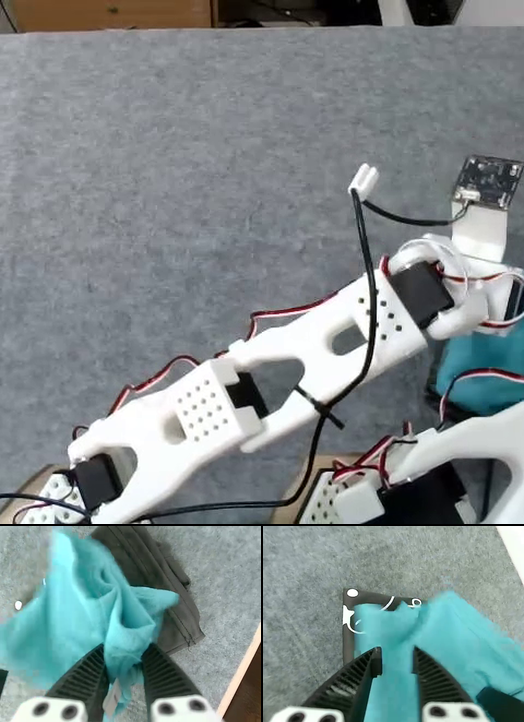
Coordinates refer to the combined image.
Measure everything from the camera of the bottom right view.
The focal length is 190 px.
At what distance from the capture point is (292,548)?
0.21 meters

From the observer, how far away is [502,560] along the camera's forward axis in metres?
0.34

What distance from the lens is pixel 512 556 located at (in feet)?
1.16

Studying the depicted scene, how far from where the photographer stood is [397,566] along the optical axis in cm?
25.9

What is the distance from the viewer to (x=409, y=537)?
0.28 m

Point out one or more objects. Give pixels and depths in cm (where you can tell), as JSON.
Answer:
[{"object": "teal shirt", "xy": [456, 637]}, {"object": "dark shirt", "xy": [349, 632], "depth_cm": 18.8}]

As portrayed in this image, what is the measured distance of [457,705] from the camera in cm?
7.6

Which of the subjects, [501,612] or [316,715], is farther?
[501,612]

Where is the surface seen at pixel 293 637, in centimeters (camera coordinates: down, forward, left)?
(1.4, 19.2, 10.2)

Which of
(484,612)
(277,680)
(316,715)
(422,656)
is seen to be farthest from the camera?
(484,612)

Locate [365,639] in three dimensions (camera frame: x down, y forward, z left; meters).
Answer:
(0.014, 0.180, 0.027)

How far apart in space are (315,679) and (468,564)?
0.28 m

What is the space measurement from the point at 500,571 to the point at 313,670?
1.083 feet

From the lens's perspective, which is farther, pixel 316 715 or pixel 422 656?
pixel 422 656

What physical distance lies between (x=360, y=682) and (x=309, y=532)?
0.20 meters

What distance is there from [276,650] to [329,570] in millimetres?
102

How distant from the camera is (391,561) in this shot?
25.8 centimetres

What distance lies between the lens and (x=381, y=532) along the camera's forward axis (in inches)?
10.20
